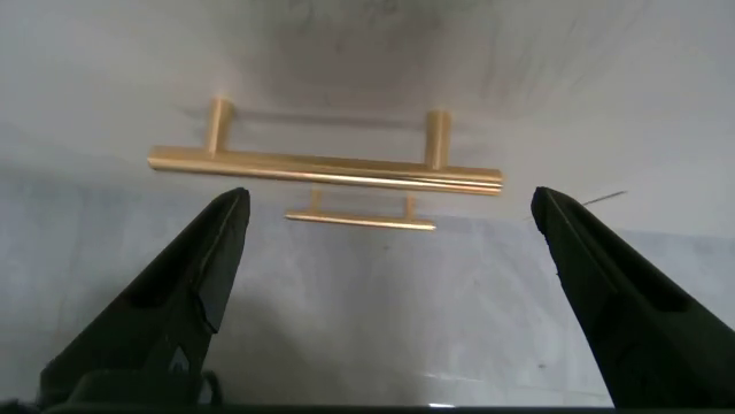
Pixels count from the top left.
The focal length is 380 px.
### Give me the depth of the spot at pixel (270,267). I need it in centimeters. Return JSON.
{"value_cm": 57.2}

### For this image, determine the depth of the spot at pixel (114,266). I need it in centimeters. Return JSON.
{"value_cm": 55.1}

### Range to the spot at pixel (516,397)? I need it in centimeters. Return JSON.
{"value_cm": 52.0}

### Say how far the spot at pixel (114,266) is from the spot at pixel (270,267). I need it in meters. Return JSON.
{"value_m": 0.229}

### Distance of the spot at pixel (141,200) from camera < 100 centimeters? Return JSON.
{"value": true}

